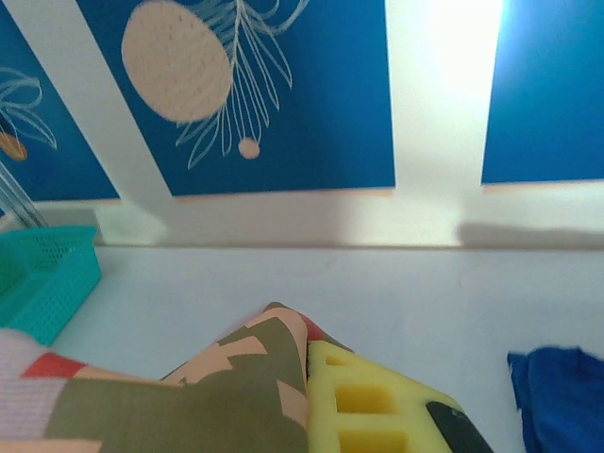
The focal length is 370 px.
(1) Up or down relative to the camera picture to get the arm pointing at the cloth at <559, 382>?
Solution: down
